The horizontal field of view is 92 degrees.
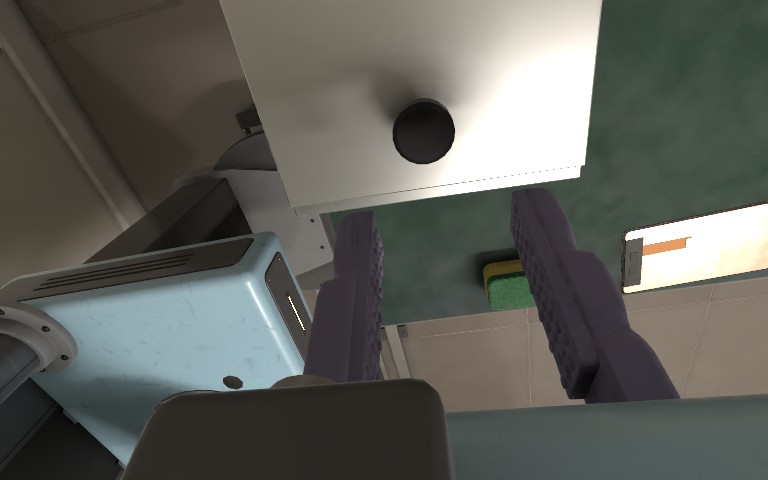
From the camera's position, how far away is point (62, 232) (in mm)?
941

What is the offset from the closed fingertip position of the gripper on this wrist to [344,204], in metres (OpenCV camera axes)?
(-0.018, -0.013, 0.057)

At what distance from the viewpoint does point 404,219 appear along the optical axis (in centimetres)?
31.6

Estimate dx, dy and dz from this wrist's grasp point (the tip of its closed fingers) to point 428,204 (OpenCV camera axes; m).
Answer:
(0.038, -0.026, 0.189)

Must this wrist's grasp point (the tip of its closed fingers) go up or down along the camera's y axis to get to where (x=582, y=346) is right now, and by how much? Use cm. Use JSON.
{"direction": "down", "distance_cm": 2.4}

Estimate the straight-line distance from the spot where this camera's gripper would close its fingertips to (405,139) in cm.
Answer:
3.4

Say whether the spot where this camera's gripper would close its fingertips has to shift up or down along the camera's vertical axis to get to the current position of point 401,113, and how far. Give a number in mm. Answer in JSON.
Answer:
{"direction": "up", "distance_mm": 39}

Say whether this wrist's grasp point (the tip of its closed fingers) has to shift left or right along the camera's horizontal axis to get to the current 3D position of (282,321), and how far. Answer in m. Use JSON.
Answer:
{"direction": "left", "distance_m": 0.094}

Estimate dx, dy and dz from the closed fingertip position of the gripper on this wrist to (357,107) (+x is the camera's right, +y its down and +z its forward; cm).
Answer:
(-0.9, -4.9, 2.7)

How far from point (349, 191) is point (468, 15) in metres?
0.081

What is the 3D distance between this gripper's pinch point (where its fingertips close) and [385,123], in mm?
53

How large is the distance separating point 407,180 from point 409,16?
0.061 metres

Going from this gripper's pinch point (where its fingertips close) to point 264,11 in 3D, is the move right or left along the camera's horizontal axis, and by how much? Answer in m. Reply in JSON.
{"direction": "left", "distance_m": 0.041}

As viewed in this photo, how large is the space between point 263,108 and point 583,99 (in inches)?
4.90

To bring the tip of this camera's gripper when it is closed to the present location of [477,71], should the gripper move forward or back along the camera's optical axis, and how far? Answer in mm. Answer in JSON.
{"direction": "forward", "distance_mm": 19}

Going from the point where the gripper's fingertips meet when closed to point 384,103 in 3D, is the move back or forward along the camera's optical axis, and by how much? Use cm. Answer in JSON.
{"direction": "forward", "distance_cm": 2.6}

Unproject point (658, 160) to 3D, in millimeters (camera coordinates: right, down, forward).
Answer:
(207, -60, 279)

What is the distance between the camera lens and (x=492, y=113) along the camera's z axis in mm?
145

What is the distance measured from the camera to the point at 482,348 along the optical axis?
144.7 cm

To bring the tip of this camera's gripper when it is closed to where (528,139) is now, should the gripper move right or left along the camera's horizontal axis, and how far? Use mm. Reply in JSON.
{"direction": "right", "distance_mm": 60}
